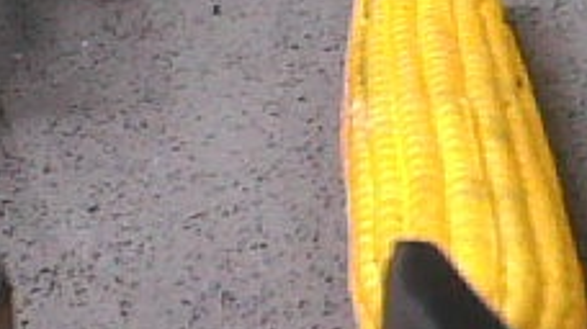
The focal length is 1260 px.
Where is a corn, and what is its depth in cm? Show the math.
Location: (446, 155)
Endpoints: (346, 167), (549, 154)
Size in the image = √((549 − 346)² + (167 − 154)²) = 203 px
Physical size ≈ 4.8 cm
Depth = focal length × physical size ÷ size in the image = 1260 × 4.8 ÷ 203 = 29.8 cm
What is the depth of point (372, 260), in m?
0.274
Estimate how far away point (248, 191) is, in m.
0.364
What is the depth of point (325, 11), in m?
0.427
